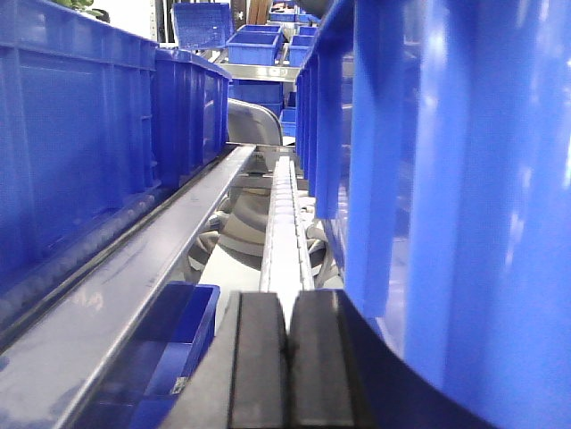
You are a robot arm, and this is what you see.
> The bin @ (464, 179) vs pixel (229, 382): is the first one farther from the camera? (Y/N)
Y
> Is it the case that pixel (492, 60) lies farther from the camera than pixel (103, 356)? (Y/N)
N
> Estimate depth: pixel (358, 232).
24.1 centimetres
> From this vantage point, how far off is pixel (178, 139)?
56.6 centimetres
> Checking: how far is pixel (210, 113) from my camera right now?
75.0 centimetres
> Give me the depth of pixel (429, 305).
16.1 centimetres
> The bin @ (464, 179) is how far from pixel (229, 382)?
10.6 centimetres
